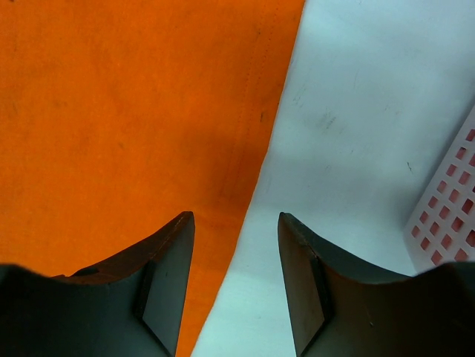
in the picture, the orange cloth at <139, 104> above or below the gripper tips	Above
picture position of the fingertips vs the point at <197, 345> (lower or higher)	Higher
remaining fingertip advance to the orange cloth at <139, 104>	51 mm
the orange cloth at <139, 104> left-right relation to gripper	Left
